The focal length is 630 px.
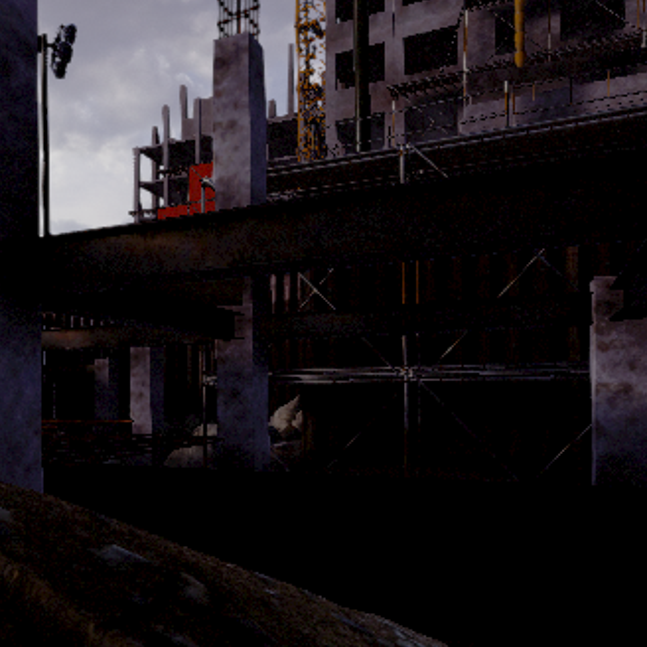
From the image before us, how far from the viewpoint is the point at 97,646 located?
723 millimetres

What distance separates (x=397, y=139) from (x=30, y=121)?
35.1 meters

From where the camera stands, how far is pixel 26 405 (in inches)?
189

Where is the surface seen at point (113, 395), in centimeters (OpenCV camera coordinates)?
(-766, 263, 2178)

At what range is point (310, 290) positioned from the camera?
542 inches

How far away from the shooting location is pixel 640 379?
776 centimetres

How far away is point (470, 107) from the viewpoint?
16.6m

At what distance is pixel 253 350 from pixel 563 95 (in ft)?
35.5

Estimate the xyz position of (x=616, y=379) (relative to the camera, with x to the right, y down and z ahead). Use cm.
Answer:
(333, 71, 783)

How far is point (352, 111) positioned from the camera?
3957 centimetres

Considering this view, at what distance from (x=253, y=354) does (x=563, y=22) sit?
37855 mm

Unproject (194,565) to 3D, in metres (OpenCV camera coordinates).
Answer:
(-0.26, 0.48, 1.19)

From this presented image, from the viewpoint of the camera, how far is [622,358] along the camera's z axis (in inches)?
309

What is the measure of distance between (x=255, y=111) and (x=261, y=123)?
242 mm

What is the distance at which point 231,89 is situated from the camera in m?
9.74

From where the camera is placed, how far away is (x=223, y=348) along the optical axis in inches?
368
